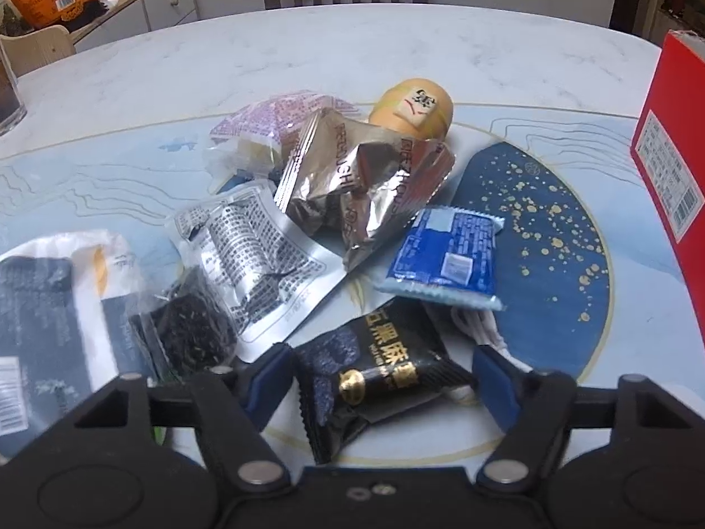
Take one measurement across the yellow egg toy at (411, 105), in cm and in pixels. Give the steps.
Actual span ≈ 4.7 cm
Edge pixels: (381, 95), (452, 120)
Apparent span = √((452 − 381)² + (120 − 95)²) = 75 px
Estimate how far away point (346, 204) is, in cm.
19.9
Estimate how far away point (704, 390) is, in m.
0.162
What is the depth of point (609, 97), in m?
0.352
